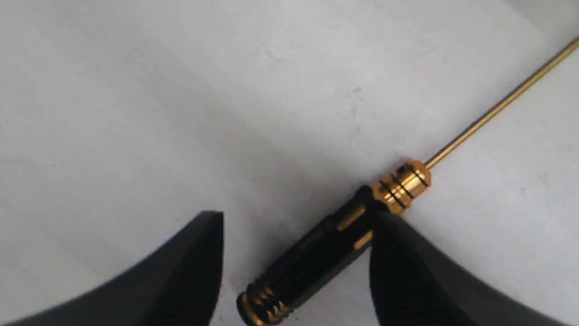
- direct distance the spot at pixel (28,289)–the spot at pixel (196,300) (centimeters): 13.0
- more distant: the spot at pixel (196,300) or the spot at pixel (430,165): spot at pixel (430,165)
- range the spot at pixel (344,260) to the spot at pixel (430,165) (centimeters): 4.7
